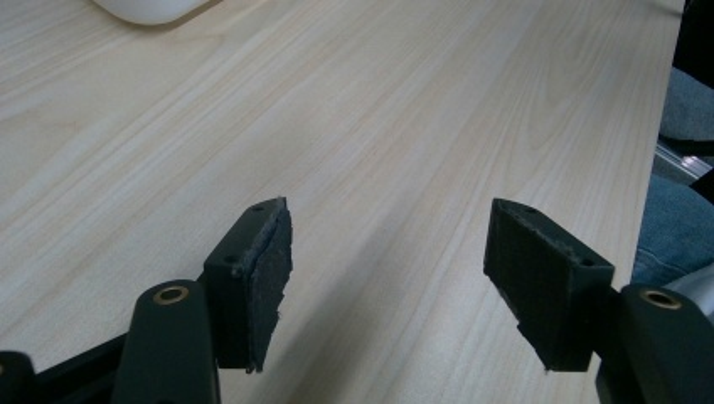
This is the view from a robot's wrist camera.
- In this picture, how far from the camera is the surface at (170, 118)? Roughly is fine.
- 16 centimetres
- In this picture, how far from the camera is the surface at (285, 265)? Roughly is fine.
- 9 centimetres
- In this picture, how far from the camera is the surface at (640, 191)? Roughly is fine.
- 20 centimetres
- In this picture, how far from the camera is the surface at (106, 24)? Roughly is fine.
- 18 centimetres
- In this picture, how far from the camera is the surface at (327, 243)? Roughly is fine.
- 15 centimetres
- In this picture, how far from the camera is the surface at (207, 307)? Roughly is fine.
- 7 centimetres
